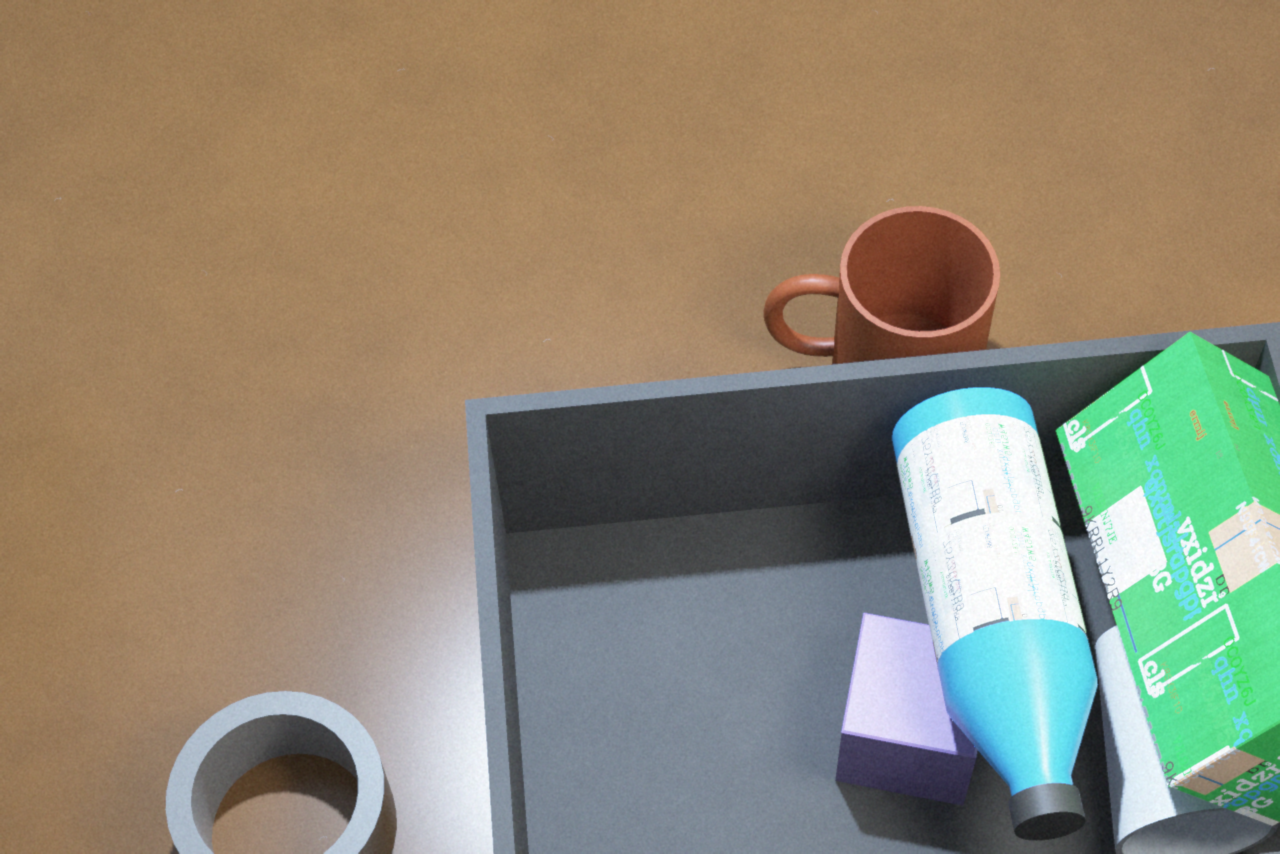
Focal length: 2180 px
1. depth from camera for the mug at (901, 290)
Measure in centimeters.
113.8
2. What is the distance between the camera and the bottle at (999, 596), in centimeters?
93.3
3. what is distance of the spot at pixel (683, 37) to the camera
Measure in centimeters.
126.4
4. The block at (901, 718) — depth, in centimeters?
97.6
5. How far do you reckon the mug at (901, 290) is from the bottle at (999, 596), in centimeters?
25.1
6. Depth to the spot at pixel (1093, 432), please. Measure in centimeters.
100.1
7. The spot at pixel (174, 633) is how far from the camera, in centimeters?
107.9
